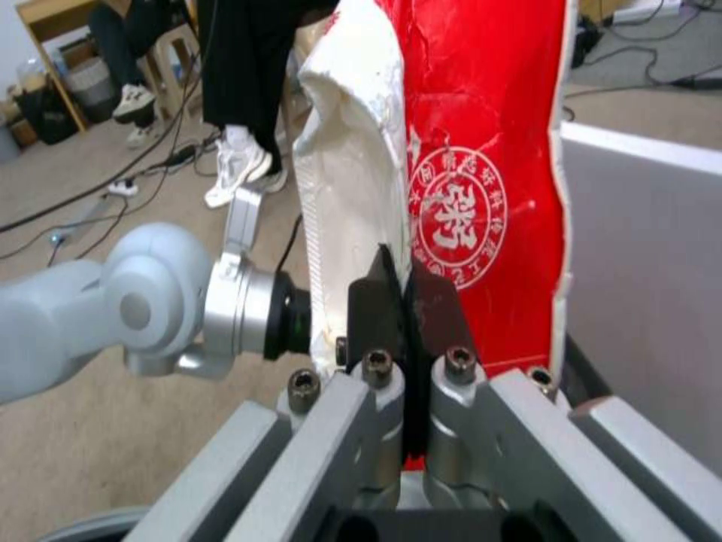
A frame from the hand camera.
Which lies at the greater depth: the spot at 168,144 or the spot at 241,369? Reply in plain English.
The spot at 168,144 is further away.
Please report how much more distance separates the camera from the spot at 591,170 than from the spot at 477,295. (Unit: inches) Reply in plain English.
Approximately 9.1 inches.
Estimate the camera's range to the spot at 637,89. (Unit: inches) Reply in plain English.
Maybe 50.6 inches.
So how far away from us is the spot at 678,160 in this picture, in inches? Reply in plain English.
The depth is 12.9 inches.
